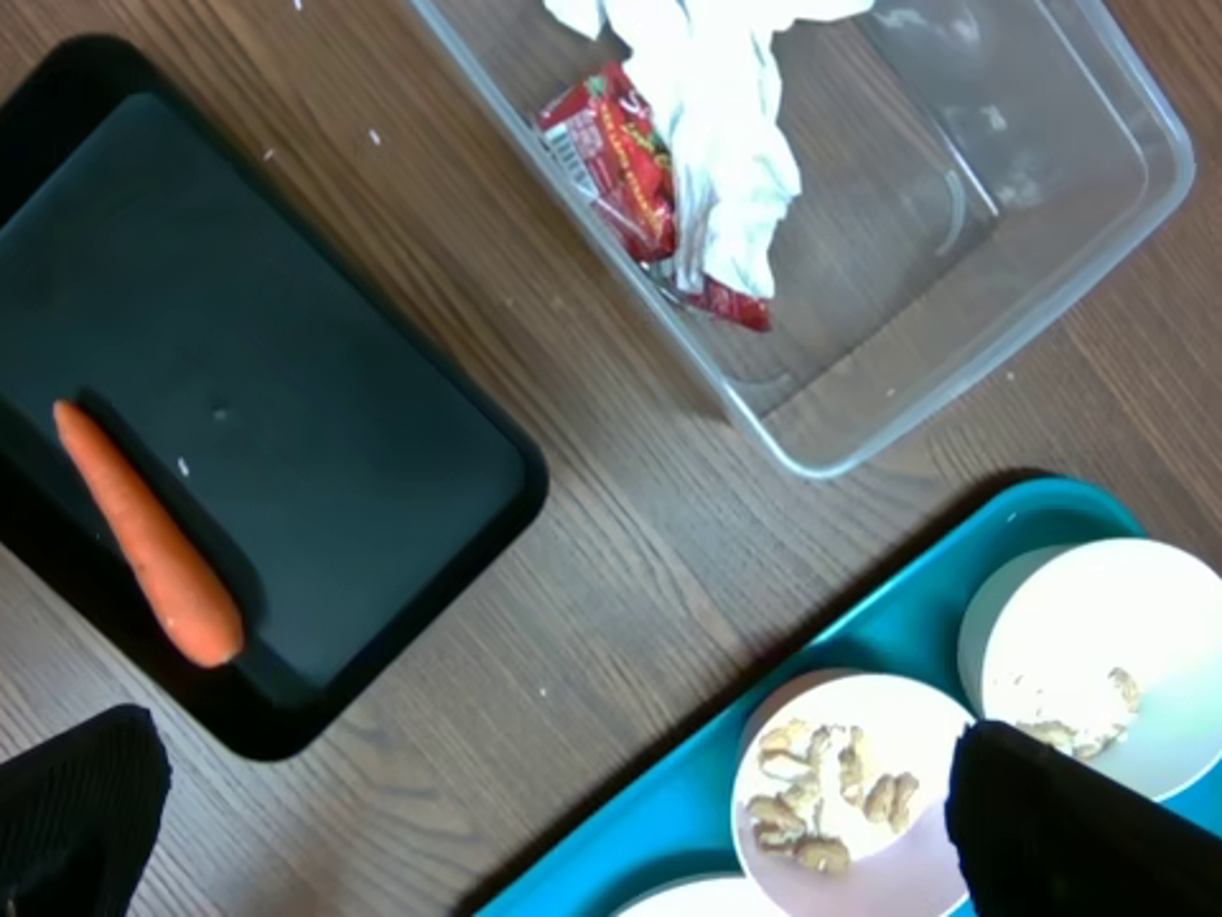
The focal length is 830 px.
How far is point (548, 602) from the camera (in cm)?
39.4
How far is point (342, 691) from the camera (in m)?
0.391
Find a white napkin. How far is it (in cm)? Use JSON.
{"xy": [701, 67], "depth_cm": 34.7}
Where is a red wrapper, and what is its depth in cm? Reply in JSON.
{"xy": [612, 154], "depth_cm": 35.2}
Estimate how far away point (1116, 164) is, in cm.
30.9
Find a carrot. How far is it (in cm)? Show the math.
Position in the image: (187, 594)
Opposite edges: (56, 401), (228, 660)
Size in the image = √((228 - 56)² + (660 - 401)²) = 311 px
Physical size ≈ 13.9 cm
Distance = focal length × physical size / size in the image = 830 × 13.9 / 311 = 37.1 cm
